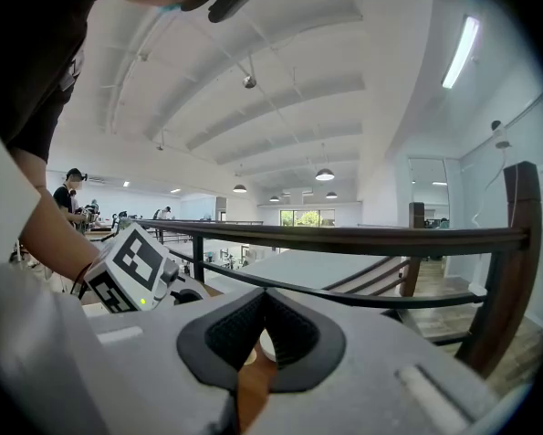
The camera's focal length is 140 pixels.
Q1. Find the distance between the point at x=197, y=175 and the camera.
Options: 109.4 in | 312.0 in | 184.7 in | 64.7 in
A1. 184.7 in

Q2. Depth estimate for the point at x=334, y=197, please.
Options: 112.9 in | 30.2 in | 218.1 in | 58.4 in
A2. 218.1 in

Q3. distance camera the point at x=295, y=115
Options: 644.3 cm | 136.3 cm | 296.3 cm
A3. 296.3 cm

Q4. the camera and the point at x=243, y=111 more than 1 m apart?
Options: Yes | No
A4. Yes

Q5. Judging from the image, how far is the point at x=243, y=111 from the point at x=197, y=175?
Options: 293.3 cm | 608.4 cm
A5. 293.3 cm

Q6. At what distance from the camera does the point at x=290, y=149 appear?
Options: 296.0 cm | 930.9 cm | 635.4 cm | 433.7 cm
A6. 433.7 cm

